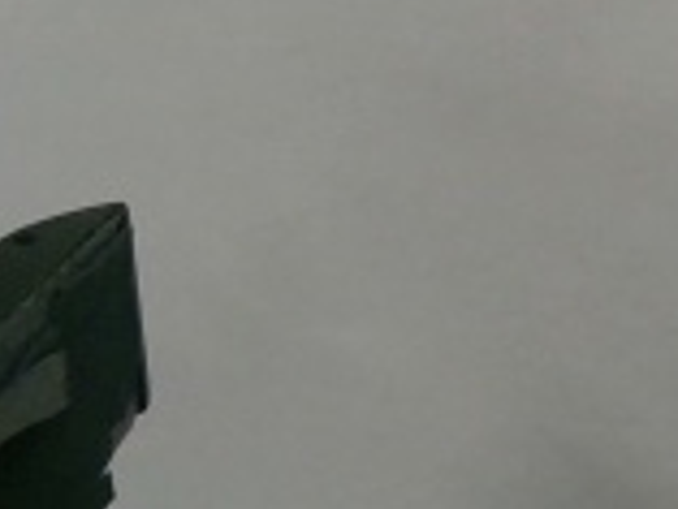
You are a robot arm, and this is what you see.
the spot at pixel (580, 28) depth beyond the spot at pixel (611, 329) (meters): 0.039
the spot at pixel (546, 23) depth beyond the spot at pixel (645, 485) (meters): 0.056
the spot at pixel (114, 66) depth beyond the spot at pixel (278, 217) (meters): 0.029
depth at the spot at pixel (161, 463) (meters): 0.153
